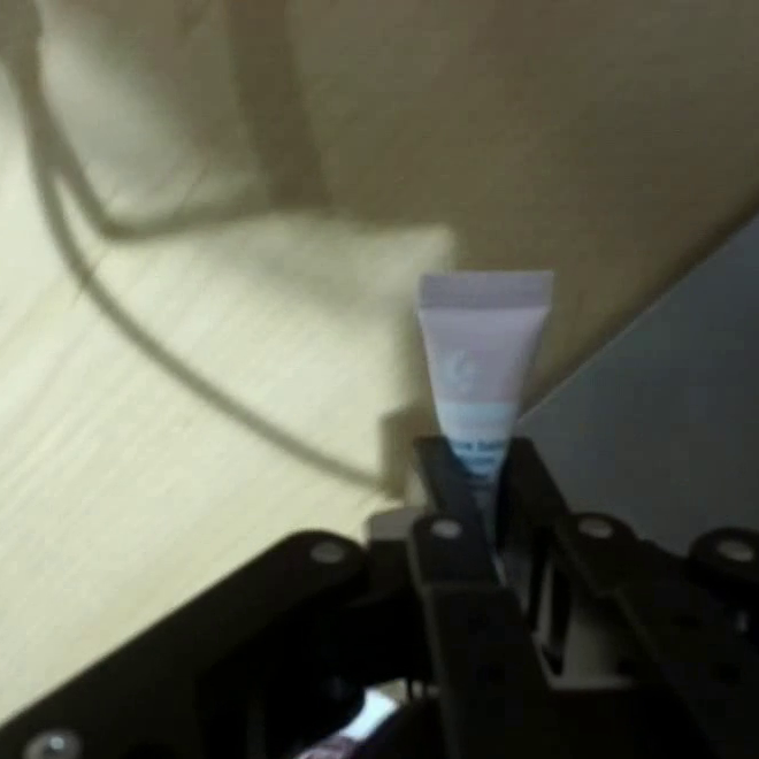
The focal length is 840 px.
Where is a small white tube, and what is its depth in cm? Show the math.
Position in the image: (482, 308)
Edge pixels: (484, 273), (484, 491)
Span in the image = 491 − 273 = 218 px
Physical span ≈ 4.1 cm
Distance = focal length × physical span ÷ span in the image = 840 × 4.1 ÷ 218 = 15.8 cm
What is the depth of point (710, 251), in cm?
20.7
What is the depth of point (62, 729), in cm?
8.7
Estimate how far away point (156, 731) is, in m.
0.088
